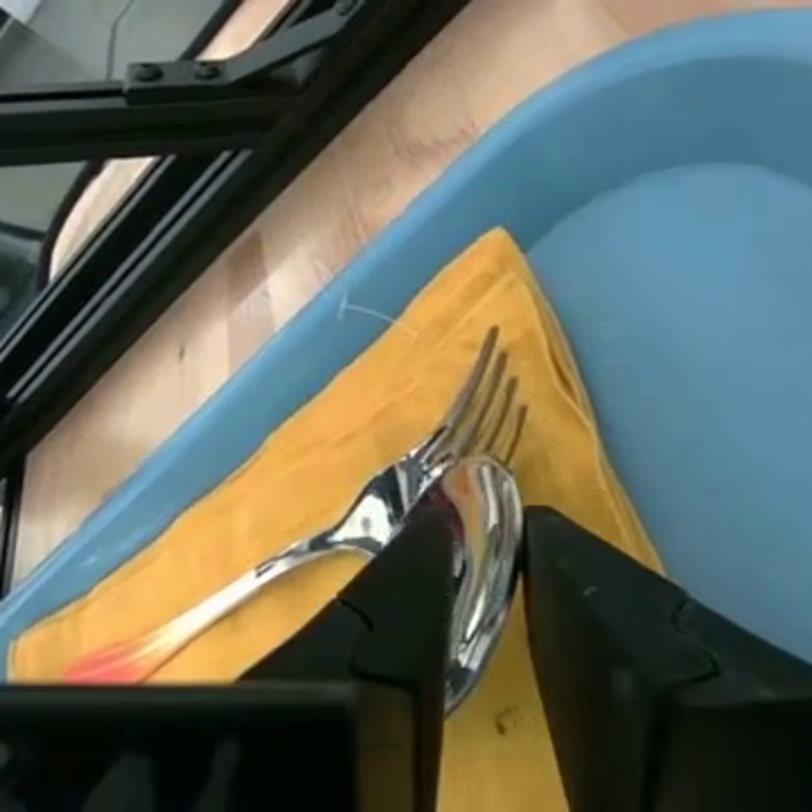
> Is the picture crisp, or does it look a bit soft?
It looks a bit soft, with fine details slightly blurred.
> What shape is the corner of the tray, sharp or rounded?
Rounded, with a smooth curve
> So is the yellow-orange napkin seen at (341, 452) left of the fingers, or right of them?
left
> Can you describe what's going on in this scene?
A black gripper is positioned around a shiny, rounded piece of metal that looks like the bowl of a spoon, next to a fork with a pinkish handle end. Both lie on a yellow-orange cloth inside a blue tray. The tray sits on a light wooden surface, with black metal framing beside it.
